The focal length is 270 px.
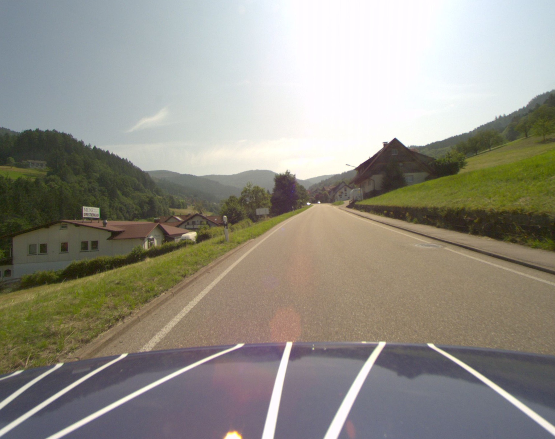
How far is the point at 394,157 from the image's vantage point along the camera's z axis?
50072 millimetres

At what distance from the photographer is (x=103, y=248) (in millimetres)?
38770

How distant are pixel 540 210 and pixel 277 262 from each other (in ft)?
24.3

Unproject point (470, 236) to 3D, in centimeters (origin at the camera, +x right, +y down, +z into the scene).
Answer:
(719, 63, 987)

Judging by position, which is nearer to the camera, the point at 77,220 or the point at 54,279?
the point at 54,279

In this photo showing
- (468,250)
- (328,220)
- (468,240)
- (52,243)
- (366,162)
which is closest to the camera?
(468,250)

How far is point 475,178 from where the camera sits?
46.1 feet

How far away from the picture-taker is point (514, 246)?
7758mm

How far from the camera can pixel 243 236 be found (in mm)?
13052

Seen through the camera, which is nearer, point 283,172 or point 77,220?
point 77,220

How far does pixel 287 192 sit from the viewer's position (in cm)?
7128

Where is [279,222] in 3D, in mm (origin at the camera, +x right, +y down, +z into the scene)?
(272, 202, 22444)

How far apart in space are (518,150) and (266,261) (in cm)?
9557

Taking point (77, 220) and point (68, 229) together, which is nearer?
point (68, 229)

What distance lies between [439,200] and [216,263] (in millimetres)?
11893

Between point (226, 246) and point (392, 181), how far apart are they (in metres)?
45.5

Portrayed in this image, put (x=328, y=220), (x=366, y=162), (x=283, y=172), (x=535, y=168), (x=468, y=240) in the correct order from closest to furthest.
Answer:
1. (x=468, y=240)
2. (x=535, y=168)
3. (x=328, y=220)
4. (x=366, y=162)
5. (x=283, y=172)

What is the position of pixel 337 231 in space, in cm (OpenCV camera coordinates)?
(330, 62, 1467)

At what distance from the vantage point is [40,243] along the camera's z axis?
3838 cm

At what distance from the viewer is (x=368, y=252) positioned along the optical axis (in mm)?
8660

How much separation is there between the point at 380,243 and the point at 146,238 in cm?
3731

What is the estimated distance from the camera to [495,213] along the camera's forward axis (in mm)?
8832

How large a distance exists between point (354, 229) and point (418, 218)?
3.69 meters
